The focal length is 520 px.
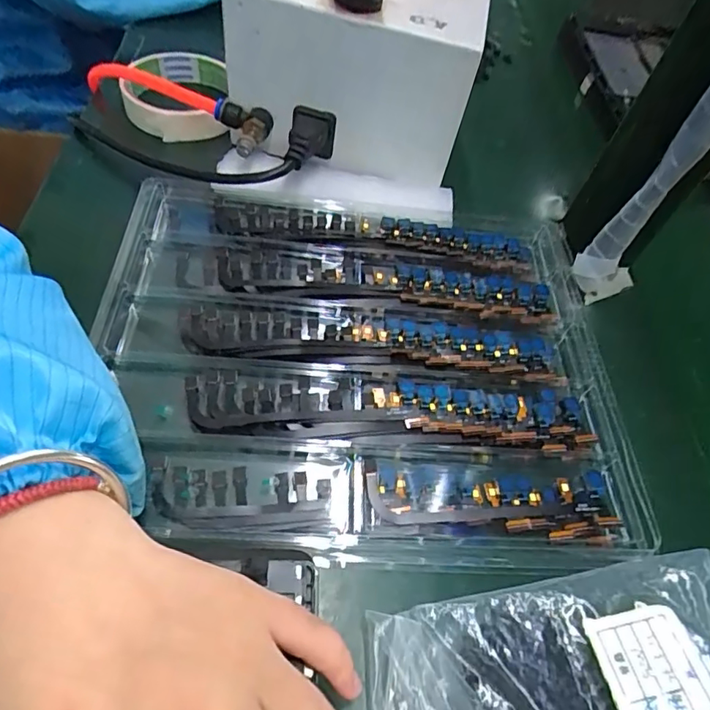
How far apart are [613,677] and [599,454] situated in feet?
0.305

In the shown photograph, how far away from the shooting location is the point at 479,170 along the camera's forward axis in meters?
0.377

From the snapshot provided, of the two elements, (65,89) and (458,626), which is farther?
(65,89)

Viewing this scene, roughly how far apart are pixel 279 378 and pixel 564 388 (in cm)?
14.8

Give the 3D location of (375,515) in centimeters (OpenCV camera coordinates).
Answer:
(0.9, 7.2, 23.2)

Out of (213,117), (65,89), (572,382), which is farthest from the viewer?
(65,89)

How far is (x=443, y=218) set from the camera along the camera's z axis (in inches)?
13.26

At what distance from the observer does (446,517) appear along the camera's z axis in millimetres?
231

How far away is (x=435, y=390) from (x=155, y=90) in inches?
10.69

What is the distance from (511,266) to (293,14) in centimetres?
18.5

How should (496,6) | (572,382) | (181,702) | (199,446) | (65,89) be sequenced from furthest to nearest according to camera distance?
(65,89)
(496,6)
(572,382)
(199,446)
(181,702)

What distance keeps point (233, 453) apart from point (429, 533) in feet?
0.313

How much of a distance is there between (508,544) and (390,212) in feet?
0.688

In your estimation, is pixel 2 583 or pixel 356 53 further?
pixel 356 53

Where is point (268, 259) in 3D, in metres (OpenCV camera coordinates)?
(-0.050, -0.056, 0.304)

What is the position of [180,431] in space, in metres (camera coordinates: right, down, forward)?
(-0.081, 0.036, 0.242)

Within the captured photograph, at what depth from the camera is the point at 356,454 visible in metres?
0.242

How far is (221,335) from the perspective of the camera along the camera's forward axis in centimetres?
27.5

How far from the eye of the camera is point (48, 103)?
57.5 centimetres

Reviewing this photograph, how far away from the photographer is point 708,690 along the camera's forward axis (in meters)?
0.189

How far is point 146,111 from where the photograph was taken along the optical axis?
35.3cm

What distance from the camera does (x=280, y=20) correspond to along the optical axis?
0.282 metres
